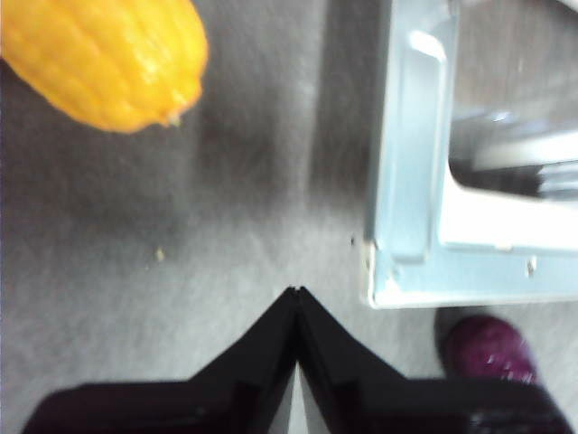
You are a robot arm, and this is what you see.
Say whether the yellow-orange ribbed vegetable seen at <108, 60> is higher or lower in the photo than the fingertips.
Higher.
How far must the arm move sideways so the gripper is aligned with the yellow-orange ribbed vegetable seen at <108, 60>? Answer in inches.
Left 1.9 inches.
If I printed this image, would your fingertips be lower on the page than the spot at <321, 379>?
No.
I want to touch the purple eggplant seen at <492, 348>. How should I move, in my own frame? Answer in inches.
Right 3.6 inches, down 2.2 inches, forward 2.2 inches.
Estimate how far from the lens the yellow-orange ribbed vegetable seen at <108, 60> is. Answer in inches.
4.0 inches.
